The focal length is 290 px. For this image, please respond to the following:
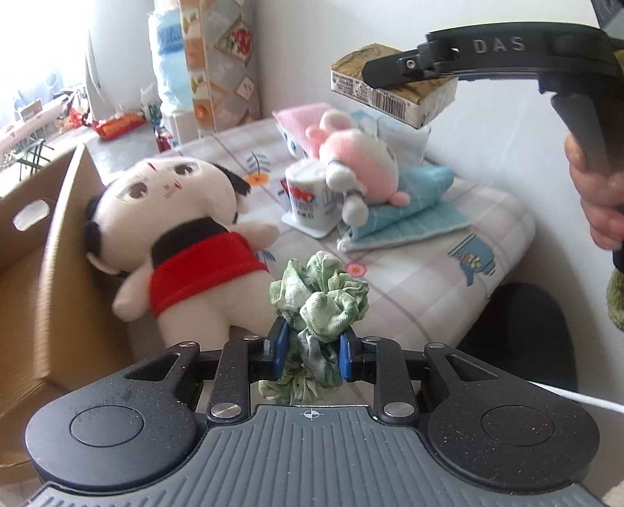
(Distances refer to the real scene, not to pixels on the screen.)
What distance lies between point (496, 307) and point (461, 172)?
24.5cm

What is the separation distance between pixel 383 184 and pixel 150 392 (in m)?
0.281

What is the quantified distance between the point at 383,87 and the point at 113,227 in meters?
0.213

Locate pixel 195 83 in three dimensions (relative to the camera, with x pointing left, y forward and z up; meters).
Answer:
(0.336, 0.668, 0.491)

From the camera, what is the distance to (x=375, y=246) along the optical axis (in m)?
0.284

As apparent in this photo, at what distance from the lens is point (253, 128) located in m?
0.503

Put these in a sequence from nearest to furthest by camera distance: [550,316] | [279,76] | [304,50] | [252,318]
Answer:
1. [252,318]
2. [550,316]
3. [304,50]
4. [279,76]

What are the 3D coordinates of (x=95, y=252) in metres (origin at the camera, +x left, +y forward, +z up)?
(0.184, 0.195, 0.005)

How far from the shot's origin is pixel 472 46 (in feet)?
0.250

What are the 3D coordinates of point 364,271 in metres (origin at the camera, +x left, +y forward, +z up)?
(-0.046, 0.266, -0.012)

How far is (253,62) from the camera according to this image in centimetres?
67.2

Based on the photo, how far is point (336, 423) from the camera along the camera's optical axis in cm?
5.8

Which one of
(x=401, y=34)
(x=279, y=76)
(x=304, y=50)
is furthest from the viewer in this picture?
(x=279, y=76)

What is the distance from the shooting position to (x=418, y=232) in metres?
0.291

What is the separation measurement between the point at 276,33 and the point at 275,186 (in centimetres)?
53.9

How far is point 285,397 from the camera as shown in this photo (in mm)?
121

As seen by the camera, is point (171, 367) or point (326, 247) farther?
point (326, 247)

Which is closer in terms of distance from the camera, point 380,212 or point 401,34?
point 380,212

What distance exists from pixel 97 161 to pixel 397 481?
2.089 metres

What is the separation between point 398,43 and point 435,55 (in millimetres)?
401

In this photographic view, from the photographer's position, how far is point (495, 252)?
0.868ft

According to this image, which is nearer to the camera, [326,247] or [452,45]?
[452,45]

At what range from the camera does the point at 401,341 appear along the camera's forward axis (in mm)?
208
